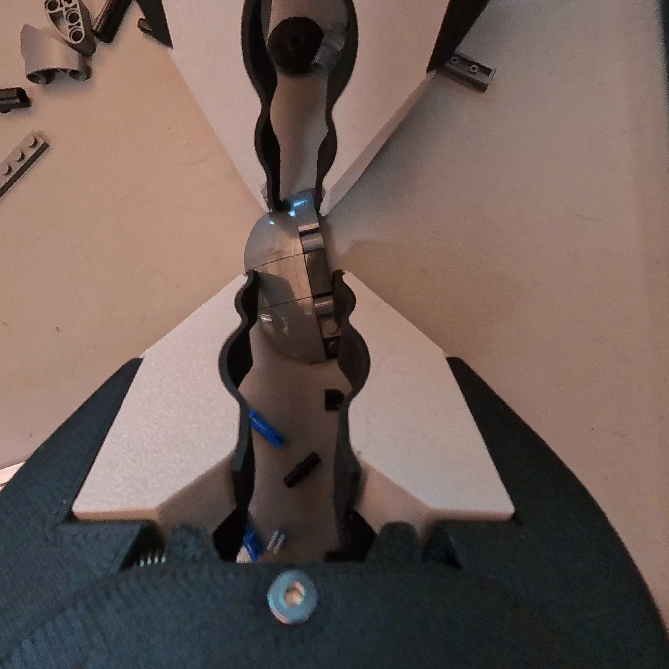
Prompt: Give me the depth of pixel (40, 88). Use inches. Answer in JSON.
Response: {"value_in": 6.2}

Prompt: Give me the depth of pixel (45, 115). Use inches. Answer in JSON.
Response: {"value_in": 6.2}

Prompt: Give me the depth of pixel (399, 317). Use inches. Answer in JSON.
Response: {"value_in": 4.3}

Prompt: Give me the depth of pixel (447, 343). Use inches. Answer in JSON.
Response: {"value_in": 6.3}

